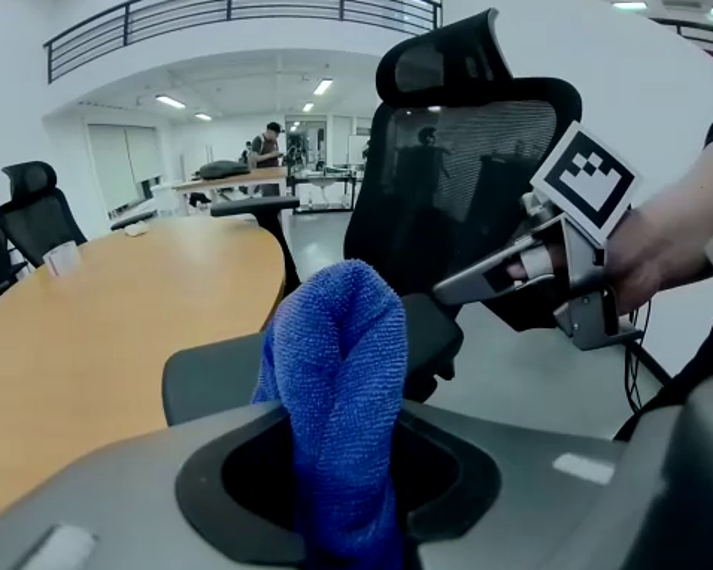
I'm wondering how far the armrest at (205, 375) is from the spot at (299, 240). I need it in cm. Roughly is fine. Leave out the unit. 242
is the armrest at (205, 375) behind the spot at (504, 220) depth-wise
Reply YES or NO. NO
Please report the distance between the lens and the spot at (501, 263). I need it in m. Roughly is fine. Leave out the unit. 0.17
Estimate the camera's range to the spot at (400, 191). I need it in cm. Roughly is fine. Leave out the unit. 50
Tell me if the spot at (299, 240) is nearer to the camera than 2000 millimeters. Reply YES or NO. NO
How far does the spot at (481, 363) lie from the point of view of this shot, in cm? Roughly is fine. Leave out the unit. 119
